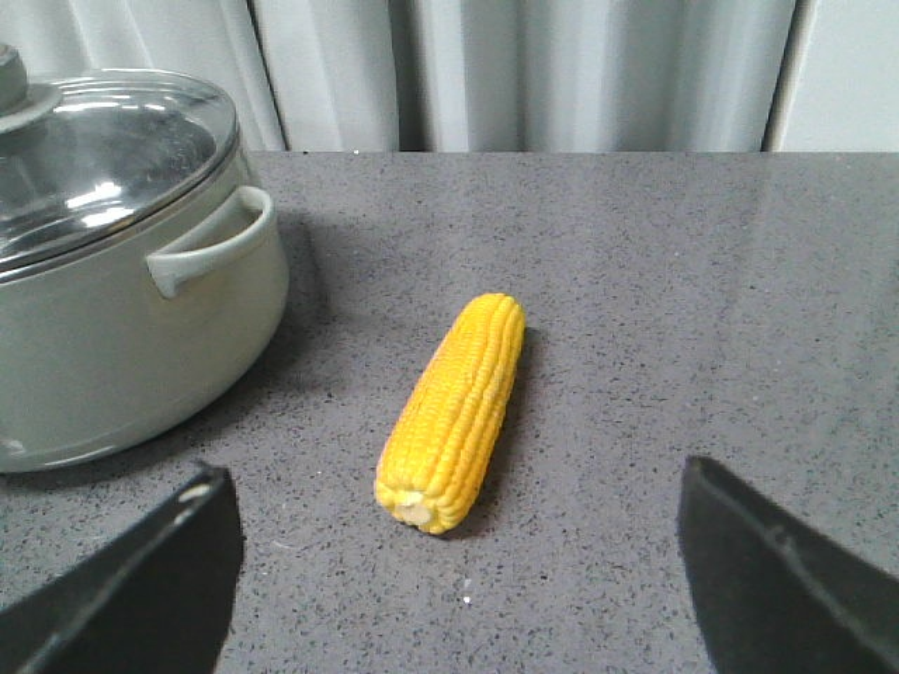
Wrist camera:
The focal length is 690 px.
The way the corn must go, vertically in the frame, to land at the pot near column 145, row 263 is up.
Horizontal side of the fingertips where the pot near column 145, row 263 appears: left
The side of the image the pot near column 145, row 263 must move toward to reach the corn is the right.
